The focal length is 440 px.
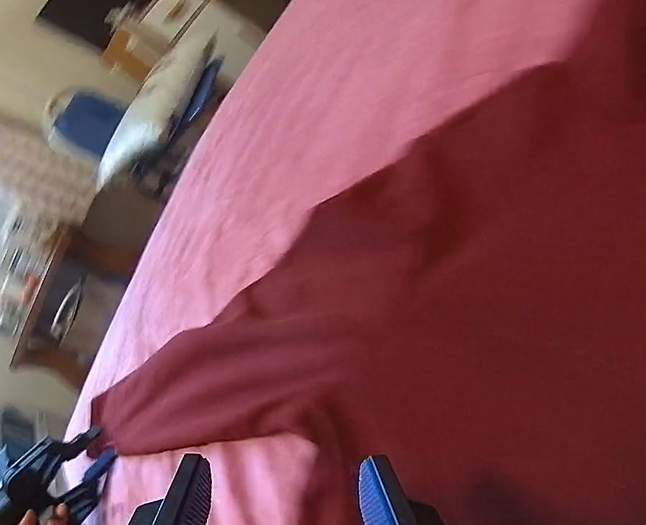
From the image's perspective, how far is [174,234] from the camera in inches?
20.40

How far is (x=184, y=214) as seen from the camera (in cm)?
52.8

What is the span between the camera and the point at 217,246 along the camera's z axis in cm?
40.4

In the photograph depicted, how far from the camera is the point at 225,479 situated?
0.240 metres

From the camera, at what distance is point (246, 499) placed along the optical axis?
0.722 ft

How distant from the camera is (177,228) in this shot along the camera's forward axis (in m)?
0.519

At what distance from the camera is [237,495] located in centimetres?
22.7

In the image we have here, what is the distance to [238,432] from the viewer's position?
24.6 centimetres

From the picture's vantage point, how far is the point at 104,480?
37.9 centimetres
